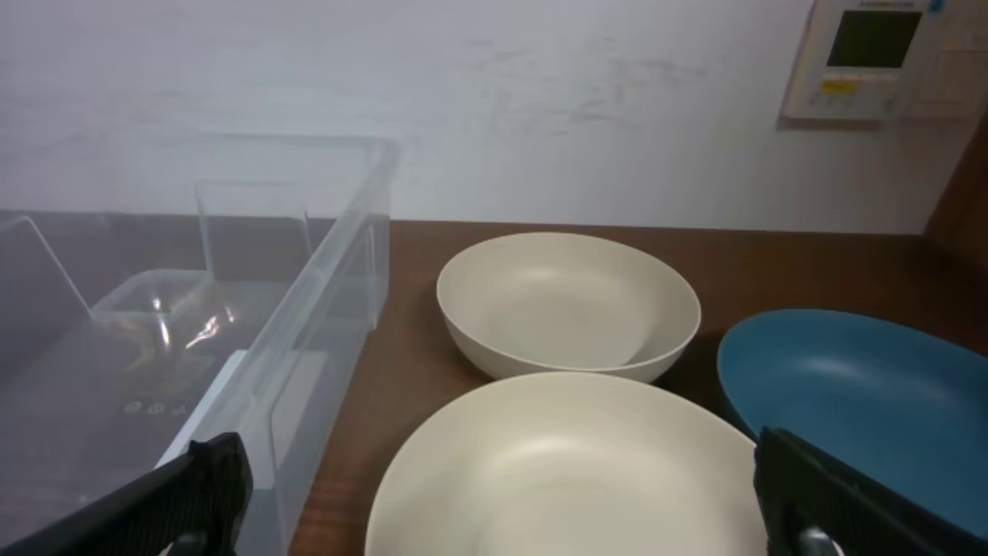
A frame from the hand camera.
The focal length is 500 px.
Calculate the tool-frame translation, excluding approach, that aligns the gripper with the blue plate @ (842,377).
right by 26.3 centimetres, down by 15.3 centimetres
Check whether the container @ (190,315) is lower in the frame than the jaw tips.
no
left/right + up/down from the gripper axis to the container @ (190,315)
left by 25.6 centimetres, down by 13.5 centimetres
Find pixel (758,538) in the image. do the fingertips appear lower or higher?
higher
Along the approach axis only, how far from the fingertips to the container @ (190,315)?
29.7 centimetres
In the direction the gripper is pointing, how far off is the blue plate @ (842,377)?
23.8 centimetres
